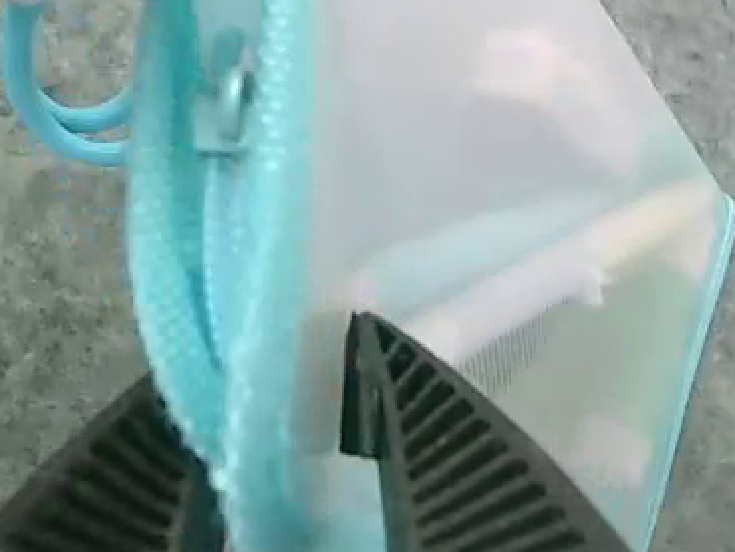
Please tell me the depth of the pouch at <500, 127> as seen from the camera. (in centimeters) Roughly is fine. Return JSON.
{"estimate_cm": 25}
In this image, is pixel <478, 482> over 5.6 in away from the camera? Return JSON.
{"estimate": false}
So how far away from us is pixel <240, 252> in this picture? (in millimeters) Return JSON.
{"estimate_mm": 108}
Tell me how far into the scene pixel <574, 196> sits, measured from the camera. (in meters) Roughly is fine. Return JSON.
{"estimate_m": 0.25}
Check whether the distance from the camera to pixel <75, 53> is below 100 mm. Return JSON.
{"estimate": false}
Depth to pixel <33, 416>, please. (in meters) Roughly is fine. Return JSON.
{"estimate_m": 0.23}
